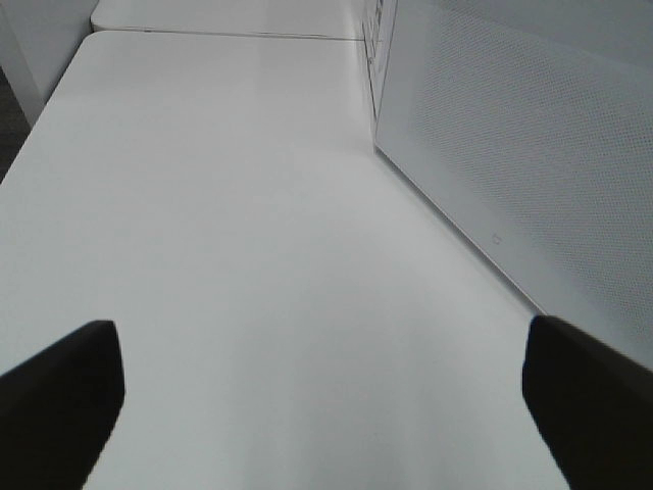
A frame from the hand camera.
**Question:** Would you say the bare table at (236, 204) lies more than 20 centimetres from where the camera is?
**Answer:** yes

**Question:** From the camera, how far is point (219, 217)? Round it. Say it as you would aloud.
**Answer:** forty-six centimetres

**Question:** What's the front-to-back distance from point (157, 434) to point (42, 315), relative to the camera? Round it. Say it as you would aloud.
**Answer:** five centimetres

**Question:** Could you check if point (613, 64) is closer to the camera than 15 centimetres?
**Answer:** no

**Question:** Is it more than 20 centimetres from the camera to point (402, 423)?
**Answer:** yes

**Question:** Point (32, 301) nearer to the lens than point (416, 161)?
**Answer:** yes

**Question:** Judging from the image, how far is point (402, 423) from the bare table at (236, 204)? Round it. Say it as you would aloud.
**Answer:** twenty-four centimetres

